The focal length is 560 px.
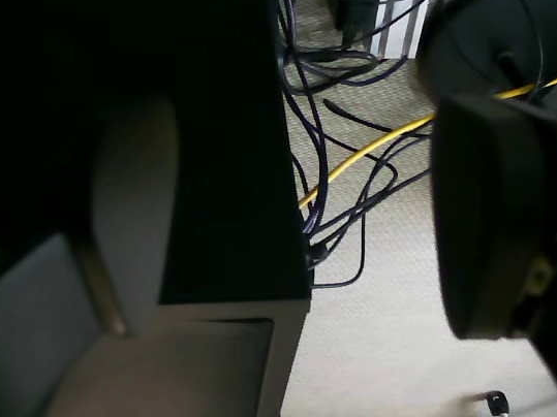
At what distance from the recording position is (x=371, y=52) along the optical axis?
644 millimetres

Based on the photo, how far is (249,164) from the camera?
0.289m

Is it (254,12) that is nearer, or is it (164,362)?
(164,362)

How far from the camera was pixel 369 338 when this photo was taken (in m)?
1.290

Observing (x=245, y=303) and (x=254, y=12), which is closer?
(x=245, y=303)

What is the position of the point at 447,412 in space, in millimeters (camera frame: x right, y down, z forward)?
(488, 581, 1619)

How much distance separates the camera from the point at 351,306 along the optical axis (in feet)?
3.902

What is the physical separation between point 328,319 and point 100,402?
0.944m

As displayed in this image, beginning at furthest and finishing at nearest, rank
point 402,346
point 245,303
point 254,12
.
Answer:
point 402,346 > point 254,12 > point 245,303

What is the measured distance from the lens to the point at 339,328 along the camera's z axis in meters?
1.250

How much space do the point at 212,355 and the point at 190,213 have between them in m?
0.069

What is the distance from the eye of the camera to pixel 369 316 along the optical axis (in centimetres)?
122.3

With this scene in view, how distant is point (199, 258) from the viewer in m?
0.253

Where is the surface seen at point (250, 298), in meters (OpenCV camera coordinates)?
(-0.011, 0.038, 0.242)

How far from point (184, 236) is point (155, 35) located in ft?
0.532

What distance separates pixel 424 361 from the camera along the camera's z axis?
4.561ft

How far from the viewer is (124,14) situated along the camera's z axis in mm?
371

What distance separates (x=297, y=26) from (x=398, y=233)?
50.2 centimetres

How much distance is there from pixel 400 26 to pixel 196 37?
0.343 meters

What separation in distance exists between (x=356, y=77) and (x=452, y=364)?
0.958 m

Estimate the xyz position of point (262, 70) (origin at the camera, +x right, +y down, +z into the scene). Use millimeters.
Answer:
(-9, -85, 341)

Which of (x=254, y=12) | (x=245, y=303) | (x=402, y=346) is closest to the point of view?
(x=245, y=303)
